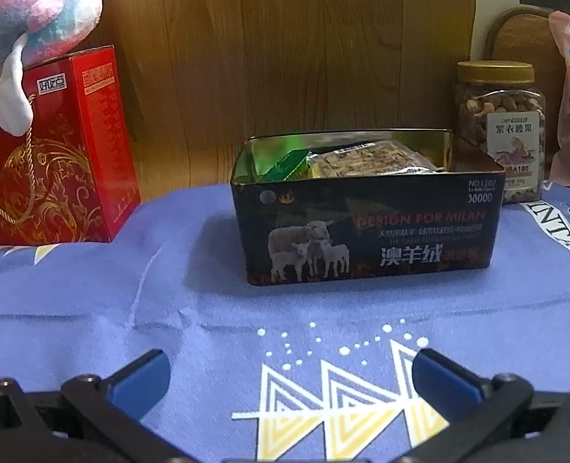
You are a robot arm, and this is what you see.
| range the plush toy @ (27, 15) to the dark tin box @ (369, 233) (inches) | 13.5 |
| the red gift box @ (42, 155) camera distance (inches) | 12.9 |
| the wooden panel @ (286, 36)/the plush toy @ (27, 15) farther from lens | wooden panel |
| viewer distance to the nut jar @ (502, 130) (inches) | 13.5 |
